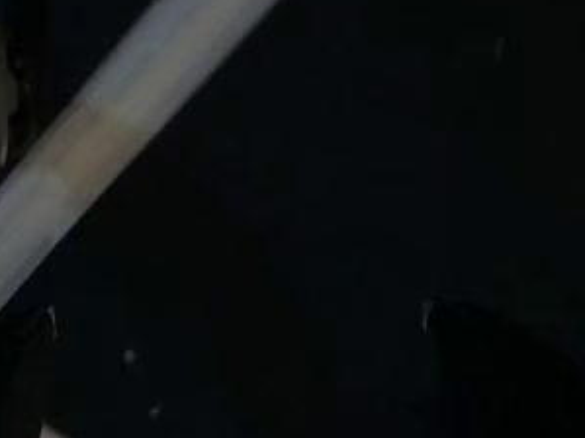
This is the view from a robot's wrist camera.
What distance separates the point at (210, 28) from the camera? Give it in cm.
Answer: 62.3 cm.
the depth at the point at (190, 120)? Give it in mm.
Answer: 636 mm.
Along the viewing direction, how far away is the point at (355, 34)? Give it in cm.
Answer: 63.6 cm.
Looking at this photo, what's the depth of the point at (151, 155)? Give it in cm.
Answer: 64.0 cm.
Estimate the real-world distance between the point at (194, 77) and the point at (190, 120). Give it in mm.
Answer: 35 mm.
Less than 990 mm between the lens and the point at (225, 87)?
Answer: Yes.
